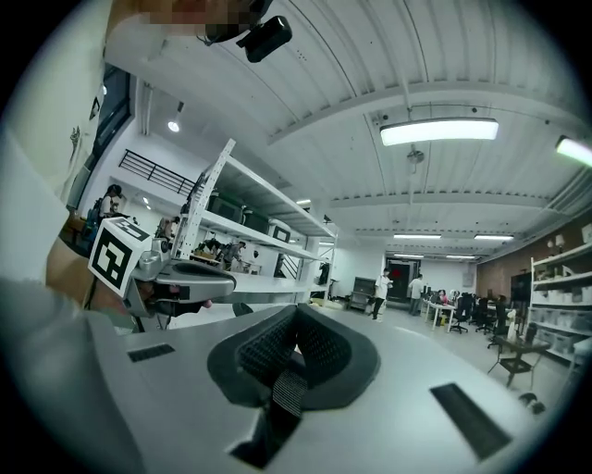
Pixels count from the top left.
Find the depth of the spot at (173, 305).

about 13.8cm

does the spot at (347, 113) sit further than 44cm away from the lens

yep

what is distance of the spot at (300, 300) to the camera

about 230.4cm

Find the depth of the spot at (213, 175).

about 77.1cm

